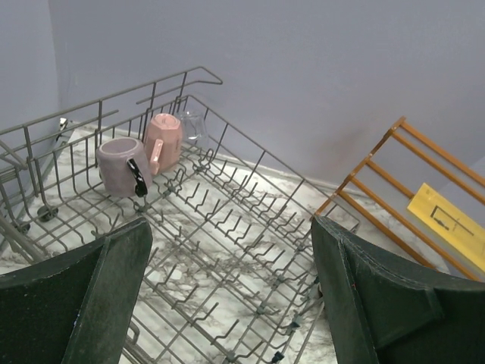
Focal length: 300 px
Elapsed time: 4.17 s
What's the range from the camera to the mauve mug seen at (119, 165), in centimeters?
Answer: 51.6 centimeters
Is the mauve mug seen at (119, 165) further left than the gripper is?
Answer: Yes
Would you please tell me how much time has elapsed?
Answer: 4.17 seconds
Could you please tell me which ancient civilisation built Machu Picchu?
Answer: The Inca civilisation
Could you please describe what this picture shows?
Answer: A wire dish rack with a couple of mugs and a clear glass item in its far corner stands on a marbled surface, with a wooden rack holding a yellow piece to the right and dark gripper fingers in the foreground.
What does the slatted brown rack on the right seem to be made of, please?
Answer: Wood, it seems.
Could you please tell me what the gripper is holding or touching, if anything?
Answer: The gripper doesn't appear to be holding anything.
